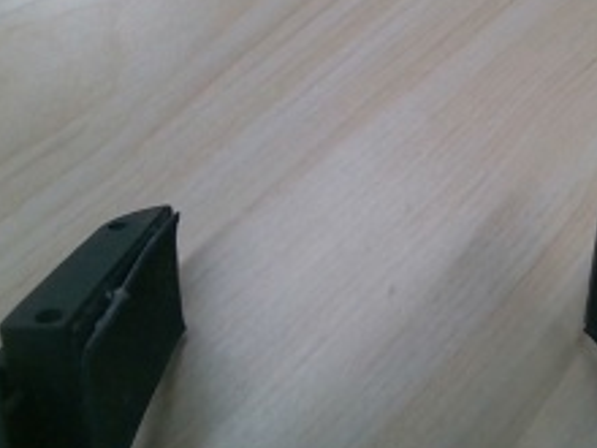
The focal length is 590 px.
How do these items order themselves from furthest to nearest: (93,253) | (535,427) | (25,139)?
(25,139) → (535,427) → (93,253)

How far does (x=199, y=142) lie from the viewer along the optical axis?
12.5cm

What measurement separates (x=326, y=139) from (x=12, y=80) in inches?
2.79

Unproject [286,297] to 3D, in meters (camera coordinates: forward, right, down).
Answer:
(0.111, -0.002, 0.014)

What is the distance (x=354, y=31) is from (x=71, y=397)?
10.4 cm

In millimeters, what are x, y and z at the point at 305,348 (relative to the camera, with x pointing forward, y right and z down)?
(107, 1, 23)

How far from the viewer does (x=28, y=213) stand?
0.119 m

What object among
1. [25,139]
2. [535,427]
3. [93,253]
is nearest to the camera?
[93,253]

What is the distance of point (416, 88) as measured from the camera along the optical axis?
13.2 centimetres

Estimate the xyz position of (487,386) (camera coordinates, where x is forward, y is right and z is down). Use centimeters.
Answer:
(10.5, 3.4, 2.9)

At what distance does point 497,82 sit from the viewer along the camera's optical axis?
0.133m

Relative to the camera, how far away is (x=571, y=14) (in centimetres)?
14.3

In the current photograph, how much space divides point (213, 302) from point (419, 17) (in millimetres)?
85

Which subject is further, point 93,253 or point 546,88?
point 546,88

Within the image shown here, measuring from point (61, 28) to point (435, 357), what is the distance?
0.110 m

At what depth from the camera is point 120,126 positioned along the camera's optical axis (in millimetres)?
127

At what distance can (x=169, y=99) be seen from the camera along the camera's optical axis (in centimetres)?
13.0

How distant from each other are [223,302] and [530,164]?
0.071 meters

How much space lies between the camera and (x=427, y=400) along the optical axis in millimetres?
104

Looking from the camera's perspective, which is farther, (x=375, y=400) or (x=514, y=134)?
(x=514, y=134)

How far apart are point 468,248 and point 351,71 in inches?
1.91

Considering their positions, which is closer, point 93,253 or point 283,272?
point 93,253

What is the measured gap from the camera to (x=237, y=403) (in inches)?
4.09
